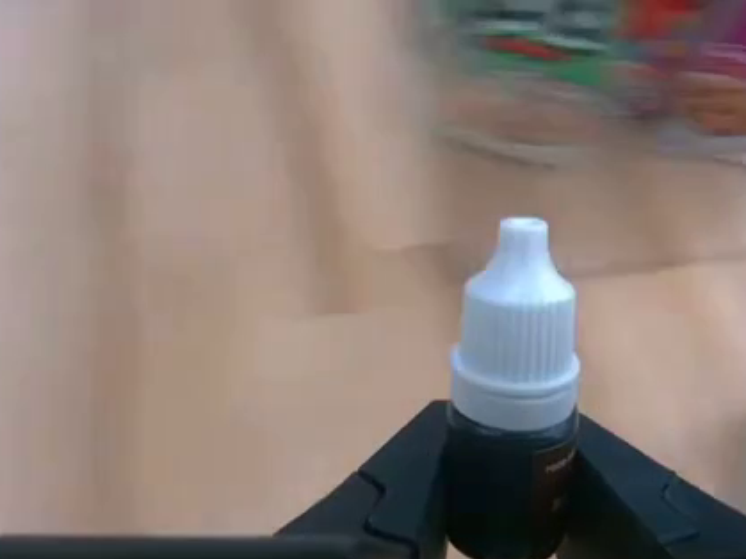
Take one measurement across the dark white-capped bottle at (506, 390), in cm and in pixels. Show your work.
Real size ≈ 1.7 cm
Edges: (452, 387), (577, 395)
Size in pixels = √((577 − 452)² + (395 − 387)²) = 125 px
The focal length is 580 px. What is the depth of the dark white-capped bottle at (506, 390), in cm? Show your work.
Distance = focal length × real size ÷ size in pixels = 580 × 1.7 ÷ 125 = 7.9 cm
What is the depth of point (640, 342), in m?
0.233
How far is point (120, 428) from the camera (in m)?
0.191
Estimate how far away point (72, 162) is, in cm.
23.9
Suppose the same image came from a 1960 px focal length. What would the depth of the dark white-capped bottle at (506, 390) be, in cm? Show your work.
Distance = focal length × real size ÷ size in pixels = 1960 × 1.7 ÷ 125 = 26.7 cm
